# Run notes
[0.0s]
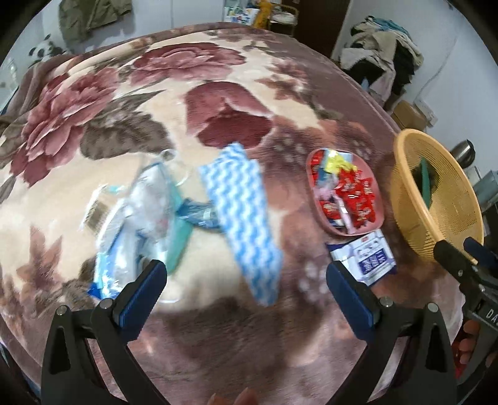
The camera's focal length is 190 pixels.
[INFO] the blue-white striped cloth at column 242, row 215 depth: 0.200m.
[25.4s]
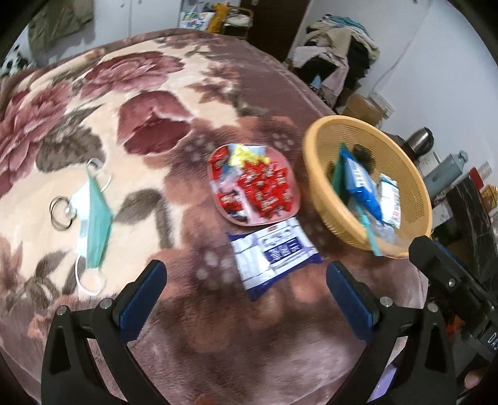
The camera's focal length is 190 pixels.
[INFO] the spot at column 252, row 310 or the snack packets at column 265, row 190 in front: The spot at column 252, row 310.
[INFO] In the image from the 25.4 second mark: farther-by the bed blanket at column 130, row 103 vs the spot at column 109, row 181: 0.109m.
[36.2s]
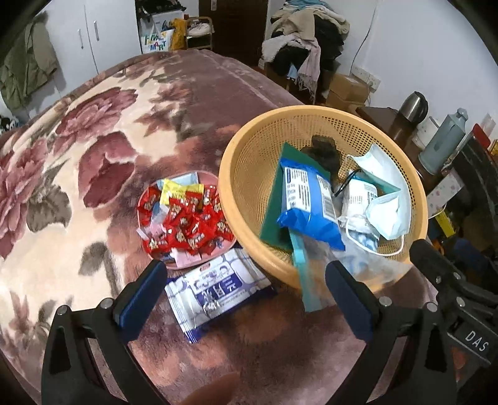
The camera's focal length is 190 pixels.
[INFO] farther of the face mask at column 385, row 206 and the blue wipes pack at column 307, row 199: The face mask.
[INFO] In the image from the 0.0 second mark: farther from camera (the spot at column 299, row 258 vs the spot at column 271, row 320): The spot at column 299, row 258.
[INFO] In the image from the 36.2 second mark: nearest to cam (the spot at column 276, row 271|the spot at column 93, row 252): The spot at column 276, row 271.
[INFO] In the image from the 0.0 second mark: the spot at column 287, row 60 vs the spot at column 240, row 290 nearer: The spot at column 240, row 290.
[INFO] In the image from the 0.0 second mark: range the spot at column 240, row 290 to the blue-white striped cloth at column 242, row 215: 0.083m.
